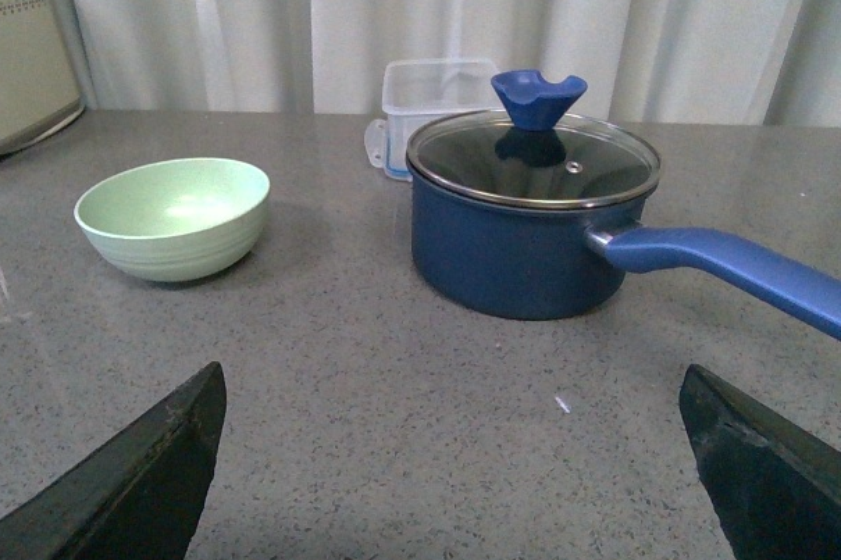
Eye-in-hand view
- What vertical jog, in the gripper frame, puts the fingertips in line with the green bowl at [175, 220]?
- 0.134 meters down
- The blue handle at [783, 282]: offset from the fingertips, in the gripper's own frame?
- 0.157 meters right; 0.058 meters down; 0.122 meters forward
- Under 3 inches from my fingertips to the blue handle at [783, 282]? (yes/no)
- No
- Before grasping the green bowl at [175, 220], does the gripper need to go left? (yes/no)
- Yes
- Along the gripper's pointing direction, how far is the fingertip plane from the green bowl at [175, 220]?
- About 0.332 meters
